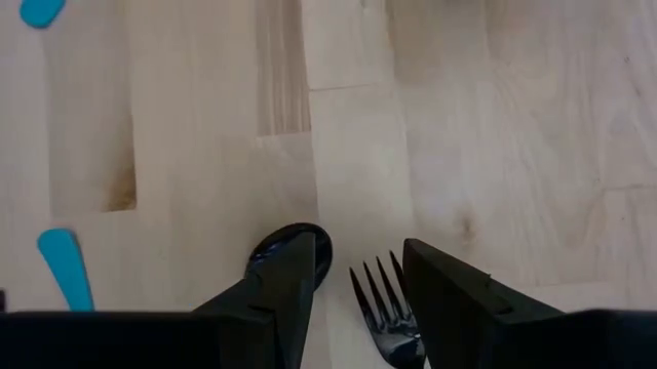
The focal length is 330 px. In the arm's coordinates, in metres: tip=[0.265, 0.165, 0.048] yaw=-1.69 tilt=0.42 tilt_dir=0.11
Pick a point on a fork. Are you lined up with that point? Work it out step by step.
Fork: pixel (393, 328)
Where the gripper would land: (363, 228)
Gap right in the image ≈ 0.015 m
Gap up in the image ≈ -0.049 m
Image right, in the arm's axes = (cos(yaw), sin(yaw)) = (cos(-1.69), sin(-1.69)) = (-0.119, -0.993)
Image up, in the arm's axes = (-sin(yaw), cos(yaw)) = (0.993, -0.119)
Move = gap right × image right + gap up × image up = 0.015 × (-0.119, -0.993) + (-0.049) × (0.993, -0.119) = (-0.050, -0.009) m
Target = tip + move = (0.265, 0.165) + (-0.050, -0.009) = (0.215, 0.156) m
Distance to move = √((-0.050)² + (-0.009)²) = 0.051 m
Lined up (within 0.02 m)? 0.051 ≥ 0.02, so no
